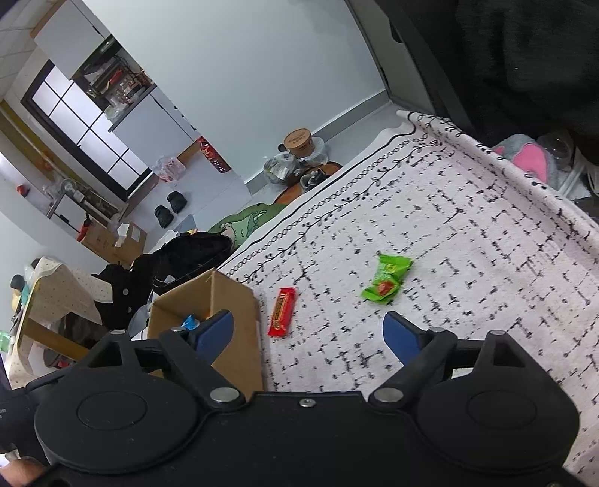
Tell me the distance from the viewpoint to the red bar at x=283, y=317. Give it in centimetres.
It's about 35.7 centimetres away.
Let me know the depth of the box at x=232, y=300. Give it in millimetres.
About 347 millimetres.
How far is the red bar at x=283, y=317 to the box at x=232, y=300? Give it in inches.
It's about 2.7 inches.
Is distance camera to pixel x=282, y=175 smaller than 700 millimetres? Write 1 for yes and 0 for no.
0
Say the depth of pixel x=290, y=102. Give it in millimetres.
That's 1210 millimetres.
